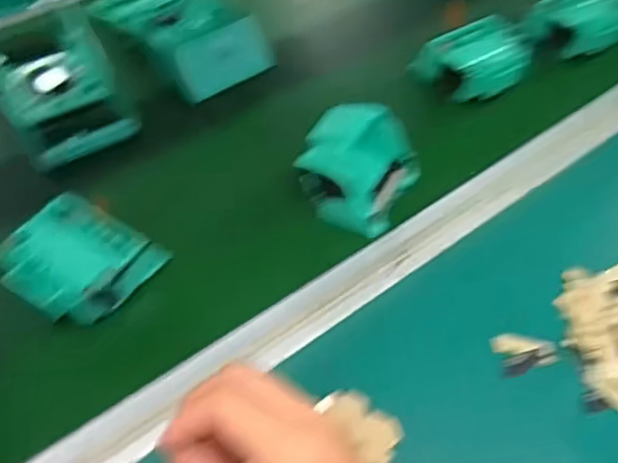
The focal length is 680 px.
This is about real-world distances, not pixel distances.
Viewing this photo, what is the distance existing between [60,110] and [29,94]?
0.026 meters

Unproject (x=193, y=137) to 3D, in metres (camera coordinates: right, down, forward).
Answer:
(-0.100, -0.082, 0.599)

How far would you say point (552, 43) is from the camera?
0.623 metres

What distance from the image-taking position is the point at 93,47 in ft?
1.907

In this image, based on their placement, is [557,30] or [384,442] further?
[557,30]

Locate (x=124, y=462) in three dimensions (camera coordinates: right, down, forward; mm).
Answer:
(-104, 130, 390)

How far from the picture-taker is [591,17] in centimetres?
61.8

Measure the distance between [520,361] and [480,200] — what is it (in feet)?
0.472

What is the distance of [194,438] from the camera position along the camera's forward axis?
314 mm

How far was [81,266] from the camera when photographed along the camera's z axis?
1.430 feet

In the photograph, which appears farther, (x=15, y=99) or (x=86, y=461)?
(x=15, y=99)

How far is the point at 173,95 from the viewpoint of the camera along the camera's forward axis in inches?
23.08

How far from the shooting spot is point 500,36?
0.590 metres

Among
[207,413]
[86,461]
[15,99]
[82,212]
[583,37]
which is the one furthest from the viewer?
[583,37]

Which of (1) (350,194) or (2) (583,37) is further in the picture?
(2) (583,37)

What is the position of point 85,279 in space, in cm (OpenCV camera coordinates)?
(-13.8, 3.0, 42.9)

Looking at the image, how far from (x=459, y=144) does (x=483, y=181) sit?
9.3 centimetres

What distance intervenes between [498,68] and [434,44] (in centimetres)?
5.8

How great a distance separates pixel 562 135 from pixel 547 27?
127 millimetres

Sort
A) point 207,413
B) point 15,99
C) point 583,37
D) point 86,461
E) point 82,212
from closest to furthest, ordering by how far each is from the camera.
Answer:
point 207,413, point 86,461, point 82,212, point 15,99, point 583,37

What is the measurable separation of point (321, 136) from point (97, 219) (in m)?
0.164

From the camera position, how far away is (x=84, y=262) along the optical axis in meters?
0.438

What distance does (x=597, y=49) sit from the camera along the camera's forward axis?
2.041 feet
